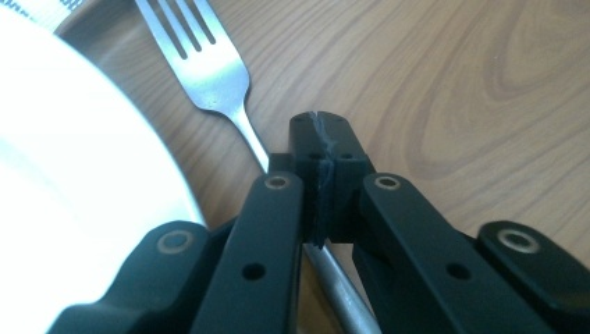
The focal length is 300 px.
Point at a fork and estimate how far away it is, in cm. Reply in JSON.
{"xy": [199, 52], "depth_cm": 10.9}
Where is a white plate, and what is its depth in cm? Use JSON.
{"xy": [92, 185], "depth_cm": 7.9}
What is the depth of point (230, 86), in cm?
10.7
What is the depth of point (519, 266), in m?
0.057
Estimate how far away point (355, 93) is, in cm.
11.1
